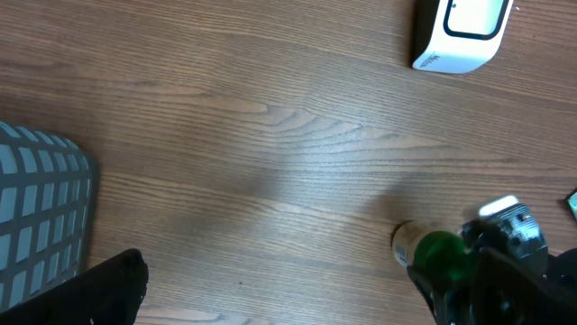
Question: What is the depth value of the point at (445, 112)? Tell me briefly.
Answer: Seen from the camera, the point at (445, 112) lies at a depth of 0.413 m.

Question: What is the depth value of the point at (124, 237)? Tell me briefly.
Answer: Seen from the camera, the point at (124, 237) lies at a depth of 0.374 m.

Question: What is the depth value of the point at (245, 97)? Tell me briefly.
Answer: Seen from the camera, the point at (245, 97) lies at a depth of 0.386 m.

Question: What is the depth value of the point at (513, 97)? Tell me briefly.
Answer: Seen from the camera, the point at (513, 97) lies at a depth of 0.422 m.

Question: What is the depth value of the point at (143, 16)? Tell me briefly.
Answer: Seen from the camera, the point at (143, 16) lies at a depth of 0.373 m.

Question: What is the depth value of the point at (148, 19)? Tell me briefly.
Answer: Seen from the camera, the point at (148, 19) lies at a depth of 0.374 m.

